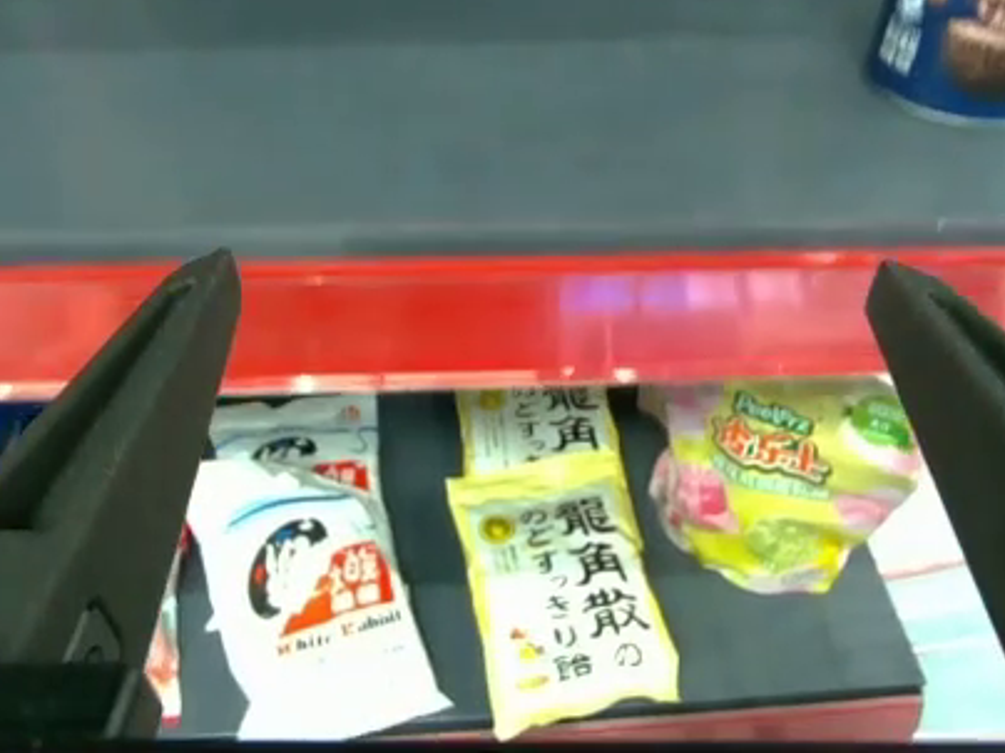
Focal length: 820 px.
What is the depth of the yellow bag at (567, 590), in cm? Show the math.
Physical size ≈ 10.3 cm
Endpoints: (476, 610), (641, 574)
Size in the image = √((641 − 476)² + (610 − 574)²) = 169 px
Distance = focal length × physical size ÷ size in the image = 820 × 10.3 ÷ 169 = 50.0 cm
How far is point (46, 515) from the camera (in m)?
0.082
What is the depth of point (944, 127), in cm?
25.0
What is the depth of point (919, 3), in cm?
24.6
